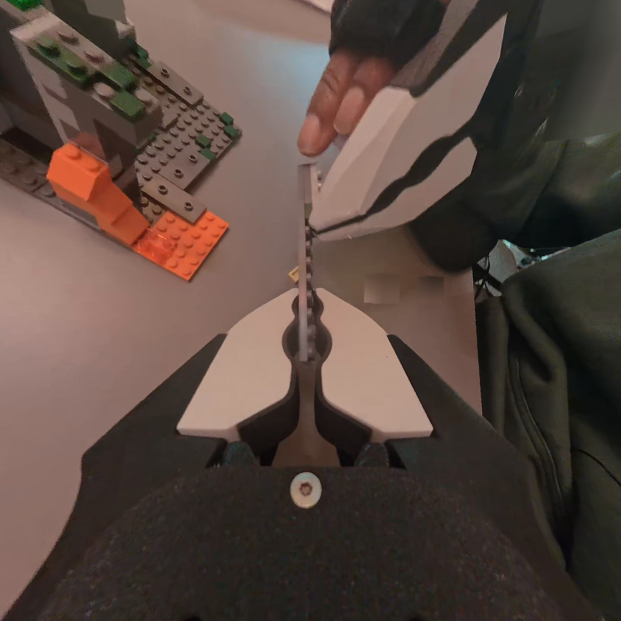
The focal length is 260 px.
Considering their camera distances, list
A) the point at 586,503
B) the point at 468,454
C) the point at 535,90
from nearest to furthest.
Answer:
the point at 468,454, the point at 535,90, the point at 586,503

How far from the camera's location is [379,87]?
10.4 cm

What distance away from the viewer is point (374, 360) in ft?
0.275

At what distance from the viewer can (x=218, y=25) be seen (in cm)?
22.5

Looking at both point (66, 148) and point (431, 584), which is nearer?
point (431, 584)

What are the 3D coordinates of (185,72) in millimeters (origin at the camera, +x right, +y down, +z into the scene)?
(-93, -178, 195)

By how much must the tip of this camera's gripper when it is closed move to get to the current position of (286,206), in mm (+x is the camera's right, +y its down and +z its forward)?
(-18, -72, 60)

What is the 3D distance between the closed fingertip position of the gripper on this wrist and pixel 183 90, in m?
0.173

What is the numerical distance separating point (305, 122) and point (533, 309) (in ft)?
0.866

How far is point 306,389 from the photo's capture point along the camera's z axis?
168 mm

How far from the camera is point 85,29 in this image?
14.1cm

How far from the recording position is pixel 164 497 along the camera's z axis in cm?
4.7

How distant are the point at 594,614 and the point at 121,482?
0.084m

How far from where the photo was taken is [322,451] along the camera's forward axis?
0.161 m

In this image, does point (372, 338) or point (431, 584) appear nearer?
point (431, 584)

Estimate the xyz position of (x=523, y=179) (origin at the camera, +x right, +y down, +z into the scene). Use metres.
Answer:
(0.205, -0.127, 0.252)

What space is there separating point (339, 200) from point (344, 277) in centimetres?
10.7

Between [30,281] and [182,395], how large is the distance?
0.369ft

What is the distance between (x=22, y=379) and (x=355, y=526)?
0.477ft

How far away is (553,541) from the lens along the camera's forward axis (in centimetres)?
19.1

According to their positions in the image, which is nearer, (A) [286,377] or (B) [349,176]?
(A) [286,377]

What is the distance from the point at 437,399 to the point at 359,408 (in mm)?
22

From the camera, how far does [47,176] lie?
111 mm

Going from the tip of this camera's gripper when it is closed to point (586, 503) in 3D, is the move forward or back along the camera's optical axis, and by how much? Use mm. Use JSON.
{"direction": "forward", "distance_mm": 42}

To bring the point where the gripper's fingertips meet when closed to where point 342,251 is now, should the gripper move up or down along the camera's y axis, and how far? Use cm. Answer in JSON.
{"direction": "up", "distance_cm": 4.0}

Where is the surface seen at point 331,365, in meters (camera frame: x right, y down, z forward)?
(0.007, 0.017, 0.081)

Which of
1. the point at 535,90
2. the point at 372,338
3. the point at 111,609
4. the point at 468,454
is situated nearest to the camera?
the point at 111,609
